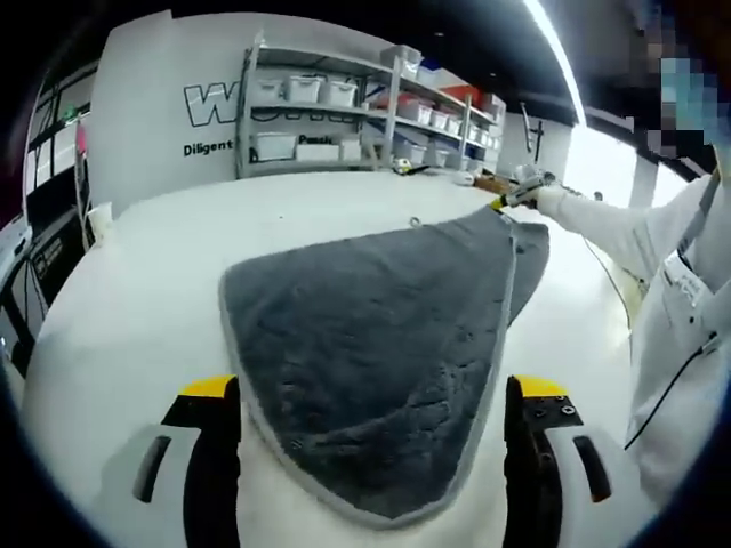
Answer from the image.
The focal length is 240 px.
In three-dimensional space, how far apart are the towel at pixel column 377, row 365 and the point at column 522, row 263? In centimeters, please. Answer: I get 32.9 centimeters.
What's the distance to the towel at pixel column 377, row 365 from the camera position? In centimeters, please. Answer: Depth: 16.2 centimeters.
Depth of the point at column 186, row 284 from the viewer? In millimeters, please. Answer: The depth is 221 millimeters.
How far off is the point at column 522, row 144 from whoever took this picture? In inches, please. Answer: Estimated at 176.2 inches.
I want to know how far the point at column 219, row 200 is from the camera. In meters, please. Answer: Depth: 0.542 meters.
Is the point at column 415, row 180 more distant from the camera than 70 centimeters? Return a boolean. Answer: true
